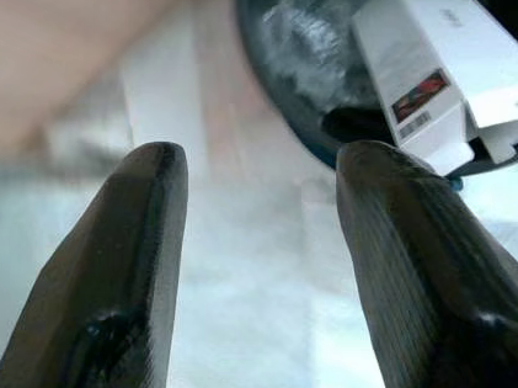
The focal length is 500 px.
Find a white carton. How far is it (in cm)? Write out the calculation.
Location: (443, 62)
Opposite edges: (390, 132), (500, 24)
Size in the image = √((500 − 390)² + (132 − 24)²) = 154 px
Real size ≈ 12.3 cm
Depth = focal length × real size / size in the image = 500 × 12.3 / 154 = 39.9 cm
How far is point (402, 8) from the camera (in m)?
0.473
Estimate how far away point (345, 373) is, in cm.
62.2
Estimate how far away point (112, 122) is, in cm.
71.9
